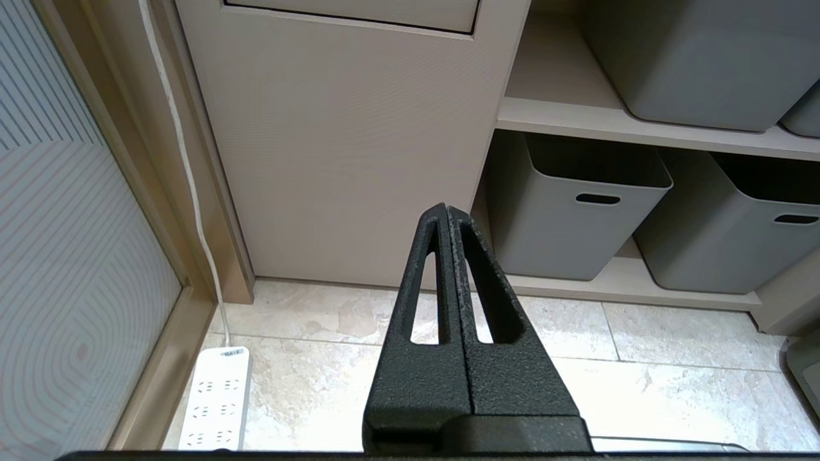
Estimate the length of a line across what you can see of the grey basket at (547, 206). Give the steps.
Physical size ~ 31.7 cm
Endpoints: (487, 200), (644, 216)
Apparent size = sqrt((644 - 487)**2 + (216 - 200)**2) = 158 px
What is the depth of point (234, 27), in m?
0.49
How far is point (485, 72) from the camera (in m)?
0.53
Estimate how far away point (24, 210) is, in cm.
39.6
